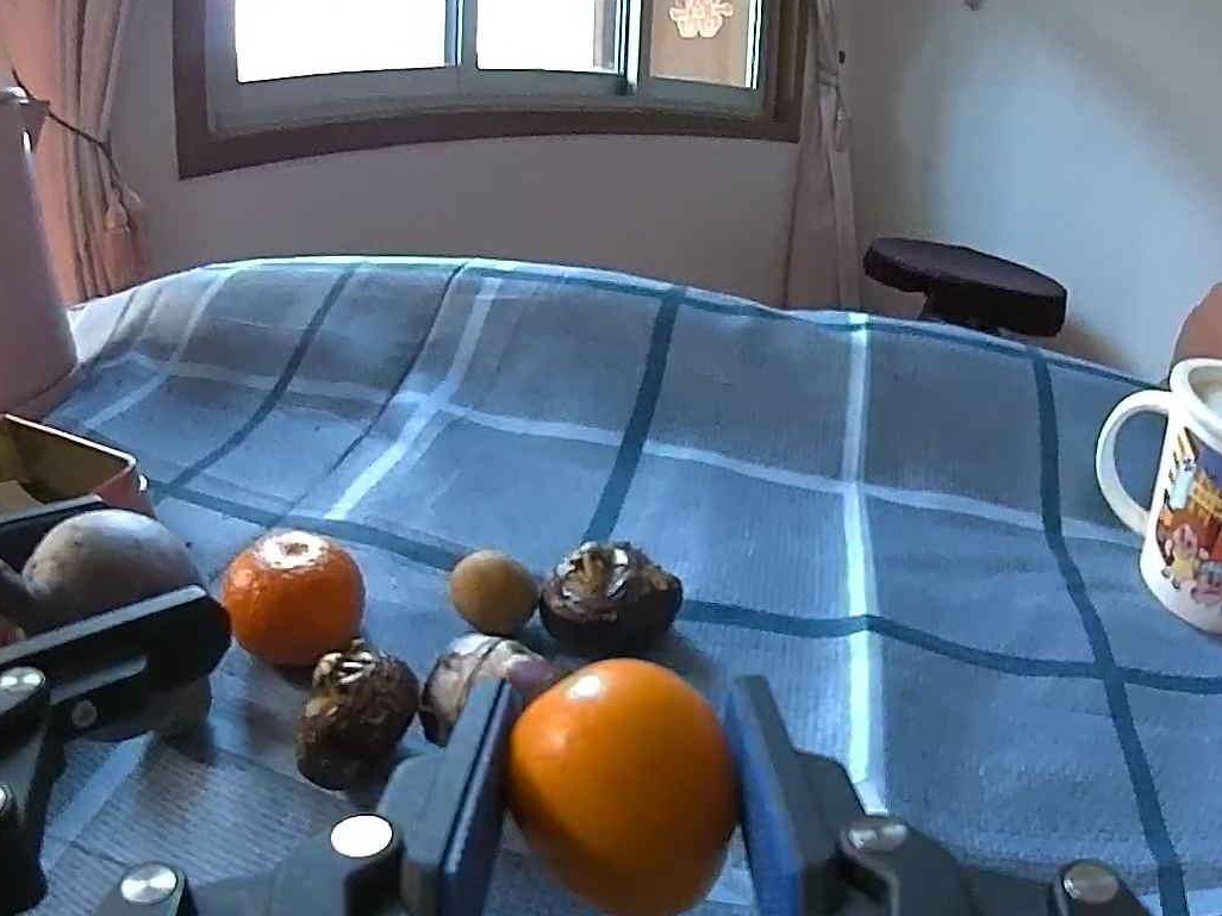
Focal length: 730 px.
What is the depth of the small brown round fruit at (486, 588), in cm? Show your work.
Real size ~ 3.0 cm
Edge pixels: (454, 567), (530, 618)
Size in pixels = sqrt((530 - 454)**2 + (618 - 567)**2) = 92 px
Distance = focal length * real size / size in pixels = 730 * 3.0 / 92 = 23.8 cm
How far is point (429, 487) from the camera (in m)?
0.305
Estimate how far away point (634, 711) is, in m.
0.100
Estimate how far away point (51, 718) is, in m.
0.086
